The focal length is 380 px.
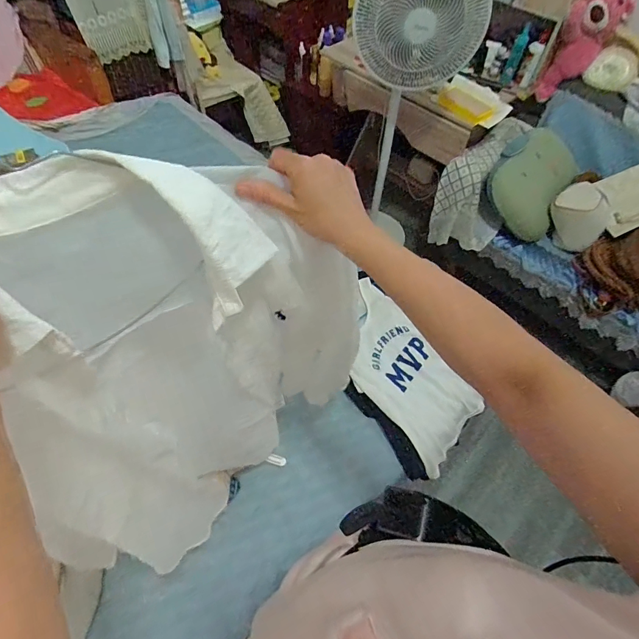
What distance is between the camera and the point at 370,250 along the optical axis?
38.6cm

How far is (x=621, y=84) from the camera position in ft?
4.420

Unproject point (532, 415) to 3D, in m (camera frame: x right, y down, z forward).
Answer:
(0.187, 0.084, 0.334)

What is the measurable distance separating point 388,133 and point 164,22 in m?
1.052

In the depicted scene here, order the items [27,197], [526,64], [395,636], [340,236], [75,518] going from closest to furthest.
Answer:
[395,636], [27,197], [340,236], [75,518], [526,64]

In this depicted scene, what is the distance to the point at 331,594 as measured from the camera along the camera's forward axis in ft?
1.060

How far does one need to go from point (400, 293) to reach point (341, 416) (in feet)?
2.003

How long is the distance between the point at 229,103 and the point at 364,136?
2.392ft

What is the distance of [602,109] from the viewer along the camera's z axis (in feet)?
4.657

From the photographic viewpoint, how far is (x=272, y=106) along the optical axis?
2.123 m

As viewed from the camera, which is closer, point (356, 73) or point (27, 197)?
point (27, 197)

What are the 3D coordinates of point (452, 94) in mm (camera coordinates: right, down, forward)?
(516, -868, 1468)

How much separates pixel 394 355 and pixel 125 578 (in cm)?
75.7

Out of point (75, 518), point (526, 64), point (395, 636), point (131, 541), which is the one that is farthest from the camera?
point (526, 64)

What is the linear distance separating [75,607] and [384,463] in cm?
65.5

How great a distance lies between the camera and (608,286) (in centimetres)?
131.8

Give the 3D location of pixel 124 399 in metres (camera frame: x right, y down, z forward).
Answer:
(-0.231, 0.095, 0.459)

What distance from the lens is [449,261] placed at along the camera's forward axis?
1646mm

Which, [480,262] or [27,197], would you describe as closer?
[27,197]

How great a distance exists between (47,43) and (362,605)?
2.377 metres

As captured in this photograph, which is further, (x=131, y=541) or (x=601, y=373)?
(x=601, y=373)

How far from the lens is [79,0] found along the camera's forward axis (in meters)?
1.415

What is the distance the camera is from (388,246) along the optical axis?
0.381 meters
